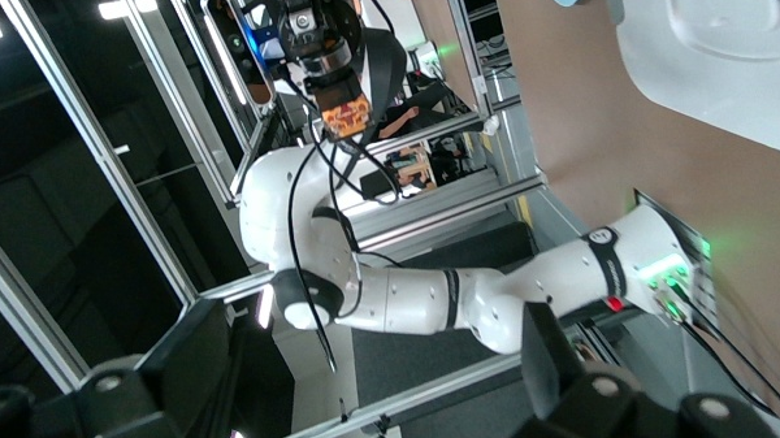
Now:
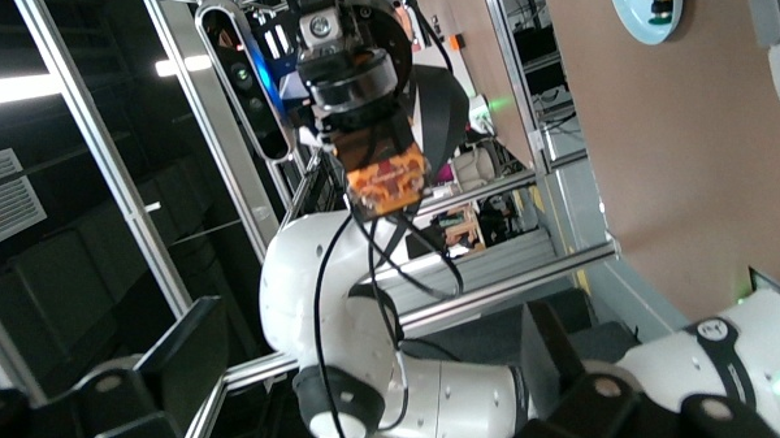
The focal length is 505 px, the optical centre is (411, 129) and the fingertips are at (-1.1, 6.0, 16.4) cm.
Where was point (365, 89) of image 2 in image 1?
[332, 62]
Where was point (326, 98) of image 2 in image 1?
[309, 67]
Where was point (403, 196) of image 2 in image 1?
[356, 126]
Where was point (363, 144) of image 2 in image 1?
[331, 95]
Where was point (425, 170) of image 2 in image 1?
[369, 110]
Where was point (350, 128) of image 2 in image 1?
[323, 85]
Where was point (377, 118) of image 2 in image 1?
[339, 79]
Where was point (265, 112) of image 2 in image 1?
[254, 70]
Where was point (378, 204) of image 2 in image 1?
[341, 131]
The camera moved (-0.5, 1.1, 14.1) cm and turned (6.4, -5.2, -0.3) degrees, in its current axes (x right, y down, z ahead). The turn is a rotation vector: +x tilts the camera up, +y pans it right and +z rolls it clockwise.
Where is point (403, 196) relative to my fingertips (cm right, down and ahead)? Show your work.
Same point in image 1: (356, 126)
Lens distortion: small, but the shift is too small to rely on once the turn is undone
Depth by eye ≈ 19.9 cm
Right of the camera = (x − centre x) × depth / focal length = (403 − 411) × 19.9 / 505 = -0.3 cm
Down from the camera = (y − centre y) × depth / focal length = (196 − 129) × 19.9 / 505 = 2.6 cm
From the fingertips = (right, down, depth) − fingertips = (-0.3, 2.6, 19.9) − (-1.1, 6.0, 16.4) = (0.8, -3.4, 3.5) cm
If I closed now, would that point be between the fingertips? no
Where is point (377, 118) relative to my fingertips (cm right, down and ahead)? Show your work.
Same point in image 1: (339, 79)
Lens distortion: small, but the shift is too small to rely on once the turn is undone
Depth by eye ≈ 19.5 cm
Right of the camera = (x − centre x) × depth / focal length = (377 − 411) × 19.5 / 505 = -1.3 cm
Down from the camera = (y − centre y) × depth / focal length = (118 − 129) × 19.5 / 505 = -0.4 cm
From the fingertips = (right, down, depth) − fingertips = (-1.3, -0.4, 19.5) − (-1.1, 6.0, 16.4) = (-0.2, -6.4, 3.1) cm
If I closed now, would that point be between the fingertips? no
